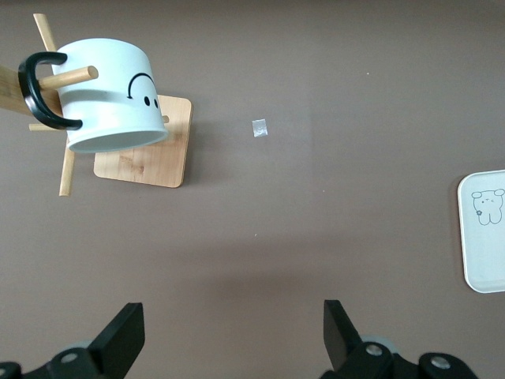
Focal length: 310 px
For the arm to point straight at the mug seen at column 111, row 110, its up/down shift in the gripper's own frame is 12.2 cm up.
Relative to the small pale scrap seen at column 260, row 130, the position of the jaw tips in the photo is lower.
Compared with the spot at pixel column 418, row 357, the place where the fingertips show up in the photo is higher.
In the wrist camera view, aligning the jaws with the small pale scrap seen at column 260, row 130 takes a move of 2.0 cm to the right and 13.9 cm up.
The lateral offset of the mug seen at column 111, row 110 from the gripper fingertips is 10.9 cm to the left.
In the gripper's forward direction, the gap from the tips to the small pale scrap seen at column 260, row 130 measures 39.6 cm.
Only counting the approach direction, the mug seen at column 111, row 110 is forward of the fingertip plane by 10.0 cm.
